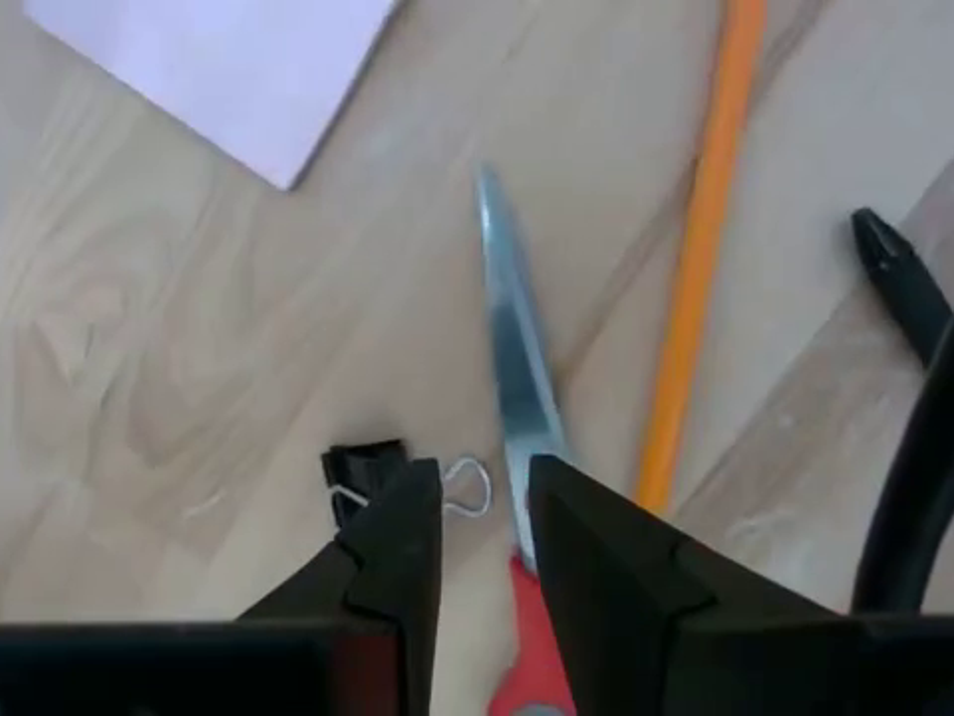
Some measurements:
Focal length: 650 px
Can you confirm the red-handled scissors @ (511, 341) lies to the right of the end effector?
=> Yes.
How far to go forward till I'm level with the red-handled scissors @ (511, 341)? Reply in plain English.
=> The forward distance from the fingertips along the approach axis to the red-handled scissors @ (511, 341) is 5.4 cm.
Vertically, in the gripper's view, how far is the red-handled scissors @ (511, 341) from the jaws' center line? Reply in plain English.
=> On the wrist cam picture, the red-handled scissors @ (511, 341) are away from where the fingers aim, vertically, by 0.7 cm up.
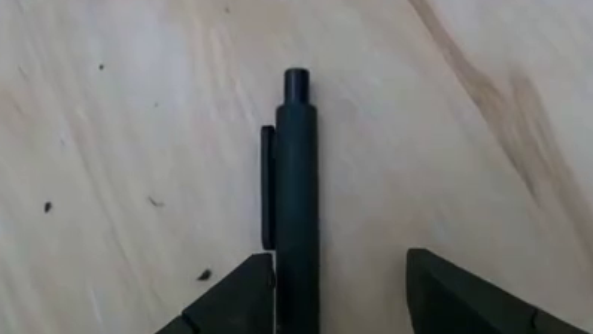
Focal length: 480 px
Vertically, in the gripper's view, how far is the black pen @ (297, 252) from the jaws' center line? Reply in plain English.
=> On the wrist cam picture, the black pen @ (297, 252) is away from where the fingers aim, vertically, by 0.9 cm up.
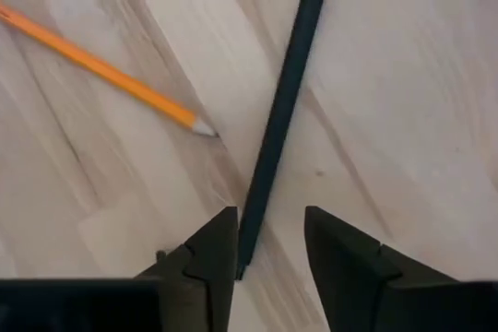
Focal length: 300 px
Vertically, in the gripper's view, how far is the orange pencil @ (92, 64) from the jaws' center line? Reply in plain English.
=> On the wrist cam picture, the orange pencil @ (92, 64) is away from where the fingers aim, vertically, by 5.2 cm up.
